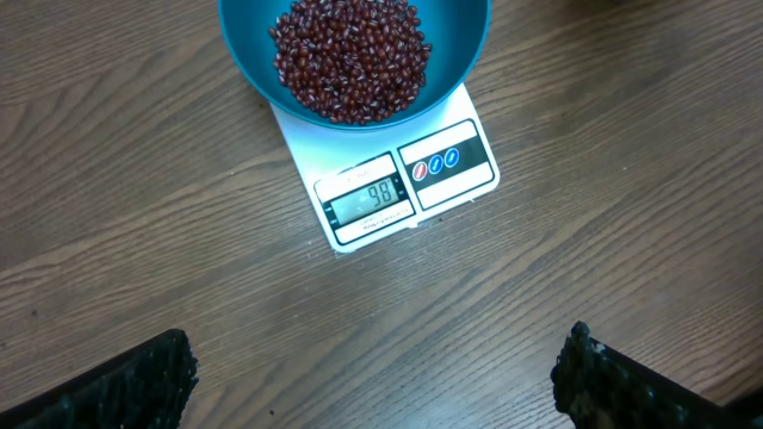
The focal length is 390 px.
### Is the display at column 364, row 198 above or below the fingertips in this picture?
above

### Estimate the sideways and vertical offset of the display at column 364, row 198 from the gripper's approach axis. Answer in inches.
0.6 inches to the left; 2.1 inches down

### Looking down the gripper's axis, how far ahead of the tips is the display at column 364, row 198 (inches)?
8.6 inches

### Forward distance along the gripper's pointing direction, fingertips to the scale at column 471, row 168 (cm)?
23.6 centimetres

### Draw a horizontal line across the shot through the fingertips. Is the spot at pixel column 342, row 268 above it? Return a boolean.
true

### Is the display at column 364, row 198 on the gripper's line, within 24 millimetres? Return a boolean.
false

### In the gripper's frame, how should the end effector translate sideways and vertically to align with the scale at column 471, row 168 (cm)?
7.4 centimetres to the right; 3.4 centimetres down

